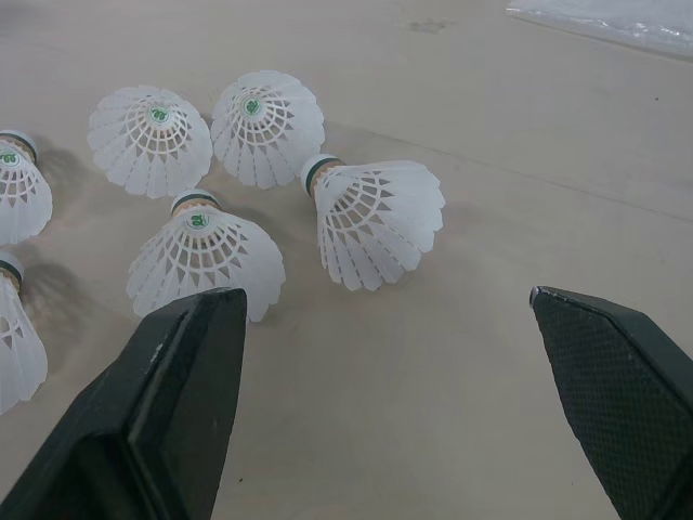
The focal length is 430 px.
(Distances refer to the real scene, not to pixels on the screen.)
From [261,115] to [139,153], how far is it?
74 millimetres

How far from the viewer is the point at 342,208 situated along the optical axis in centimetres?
20.6

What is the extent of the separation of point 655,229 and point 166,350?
0.796 ft

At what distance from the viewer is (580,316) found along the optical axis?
0.266 feet

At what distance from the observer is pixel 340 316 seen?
192 millimetres

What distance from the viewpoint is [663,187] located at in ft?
0.77

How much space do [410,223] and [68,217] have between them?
0.648ft

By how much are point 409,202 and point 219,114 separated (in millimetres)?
131

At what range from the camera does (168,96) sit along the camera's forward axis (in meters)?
0.25

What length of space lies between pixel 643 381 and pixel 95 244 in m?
0.25

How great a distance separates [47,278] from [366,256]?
0.17m

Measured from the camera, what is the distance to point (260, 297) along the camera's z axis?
0.625 feet

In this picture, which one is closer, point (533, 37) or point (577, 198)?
point (577, 198)

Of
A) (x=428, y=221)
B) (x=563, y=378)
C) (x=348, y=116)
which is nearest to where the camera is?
(x=563, y=378)

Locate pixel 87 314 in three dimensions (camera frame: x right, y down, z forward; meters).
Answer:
(-0.126, 0.026, 0.203)

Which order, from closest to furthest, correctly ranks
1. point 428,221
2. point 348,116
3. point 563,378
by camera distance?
point 563,378 < point 428,221 < point 348,116

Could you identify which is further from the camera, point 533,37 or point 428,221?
point 533,37

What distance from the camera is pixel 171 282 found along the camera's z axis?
195mm

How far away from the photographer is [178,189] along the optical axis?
0.25 metres

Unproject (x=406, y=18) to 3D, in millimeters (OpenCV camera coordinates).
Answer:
(51, -214, 373)

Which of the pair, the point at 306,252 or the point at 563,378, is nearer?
the point at 563,378

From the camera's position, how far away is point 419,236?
0.20 meters

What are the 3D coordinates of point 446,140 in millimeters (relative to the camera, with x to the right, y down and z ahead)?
(62, -76, 267)
